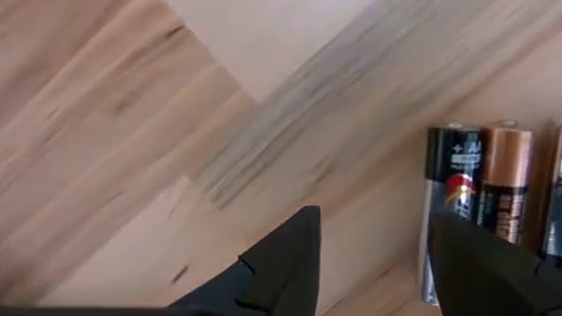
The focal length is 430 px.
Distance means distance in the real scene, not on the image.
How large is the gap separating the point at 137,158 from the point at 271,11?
0.187ft

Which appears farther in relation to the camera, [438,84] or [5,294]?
[5,294]

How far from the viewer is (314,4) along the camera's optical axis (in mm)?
114

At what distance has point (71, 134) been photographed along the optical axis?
132 millimetres

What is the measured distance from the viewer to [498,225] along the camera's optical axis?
0.110 meters

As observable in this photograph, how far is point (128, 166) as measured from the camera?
0.430 feet

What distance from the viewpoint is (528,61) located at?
10.8 cm

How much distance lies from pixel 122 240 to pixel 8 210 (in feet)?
0.116

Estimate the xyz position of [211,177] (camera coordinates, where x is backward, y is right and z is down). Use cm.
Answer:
(-12.8, -2.0, 0.6)

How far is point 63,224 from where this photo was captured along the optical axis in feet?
0.452

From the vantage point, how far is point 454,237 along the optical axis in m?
0.082

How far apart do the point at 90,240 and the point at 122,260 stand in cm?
1.1

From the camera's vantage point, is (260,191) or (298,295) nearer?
(298,295)

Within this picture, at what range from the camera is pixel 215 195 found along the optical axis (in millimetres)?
129

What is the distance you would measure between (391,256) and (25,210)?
0.111 m

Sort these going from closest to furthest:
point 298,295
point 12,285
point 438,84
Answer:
1. point 298,295
2. point 438,84
3. point 12,285

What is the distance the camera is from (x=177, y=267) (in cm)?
13.5

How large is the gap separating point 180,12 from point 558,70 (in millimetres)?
104

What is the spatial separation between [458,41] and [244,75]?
0.059 m

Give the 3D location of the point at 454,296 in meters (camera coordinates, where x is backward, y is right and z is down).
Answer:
(-0.083, 0.035, 0.028)

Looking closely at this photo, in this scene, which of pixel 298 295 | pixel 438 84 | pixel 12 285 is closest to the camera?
pixel 298 295

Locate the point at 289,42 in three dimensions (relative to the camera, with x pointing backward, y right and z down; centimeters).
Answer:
(-11.7, 0.3, -3.1)

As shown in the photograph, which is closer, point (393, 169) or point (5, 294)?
point (393, 169)
